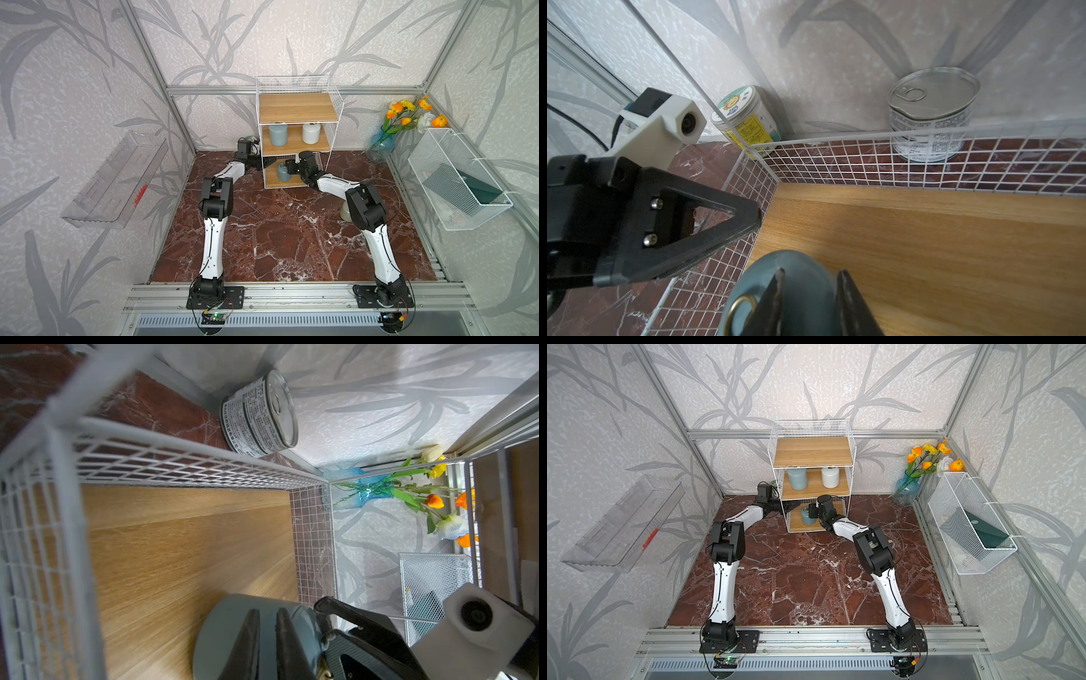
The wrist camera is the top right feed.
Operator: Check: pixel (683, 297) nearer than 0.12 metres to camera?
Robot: nope
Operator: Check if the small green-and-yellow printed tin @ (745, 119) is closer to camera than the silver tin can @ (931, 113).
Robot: nope
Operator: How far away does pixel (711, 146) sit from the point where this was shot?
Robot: about 0.428 metres
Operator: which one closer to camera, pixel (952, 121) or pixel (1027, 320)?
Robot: pixel (1027, 320)
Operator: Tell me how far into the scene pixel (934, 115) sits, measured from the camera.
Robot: about 0.167 metres
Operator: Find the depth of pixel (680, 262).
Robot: about 0.119 metres
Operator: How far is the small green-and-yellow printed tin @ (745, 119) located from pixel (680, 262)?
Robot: about 0.202 metres
